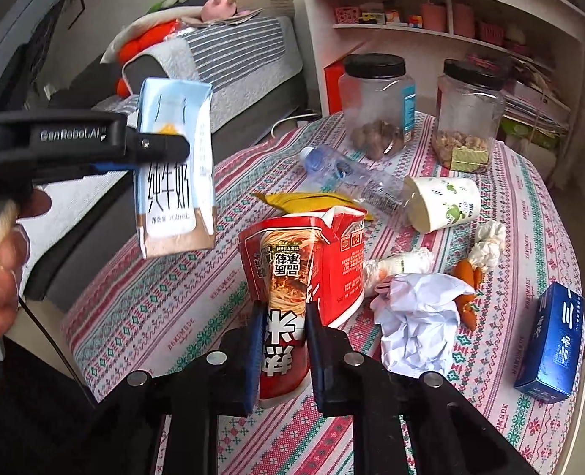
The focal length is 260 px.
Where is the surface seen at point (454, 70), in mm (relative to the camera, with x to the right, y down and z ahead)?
(229, -238, 256)

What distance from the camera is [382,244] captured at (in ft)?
0.941

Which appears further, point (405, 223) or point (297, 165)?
point (297, 165)

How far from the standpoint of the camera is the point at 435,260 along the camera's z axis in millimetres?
259

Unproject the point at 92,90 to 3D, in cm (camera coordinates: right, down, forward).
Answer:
(-130.7, -98.3, 112.1)

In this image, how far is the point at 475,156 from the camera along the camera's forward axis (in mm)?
318

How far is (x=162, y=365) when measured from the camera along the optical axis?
22.0cm

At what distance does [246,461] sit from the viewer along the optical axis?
154mm

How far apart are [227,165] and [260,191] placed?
0.122 meters

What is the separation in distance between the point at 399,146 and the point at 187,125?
34.6 cm

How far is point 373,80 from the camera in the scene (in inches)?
11.68

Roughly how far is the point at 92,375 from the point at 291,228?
1.018ft

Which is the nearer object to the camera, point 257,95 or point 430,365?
point 430,365

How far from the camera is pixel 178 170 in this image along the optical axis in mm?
153

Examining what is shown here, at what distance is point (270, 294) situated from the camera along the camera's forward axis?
0.109 meters

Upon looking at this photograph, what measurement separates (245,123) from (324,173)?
0.631 meters

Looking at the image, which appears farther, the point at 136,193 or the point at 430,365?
the point at 430,365
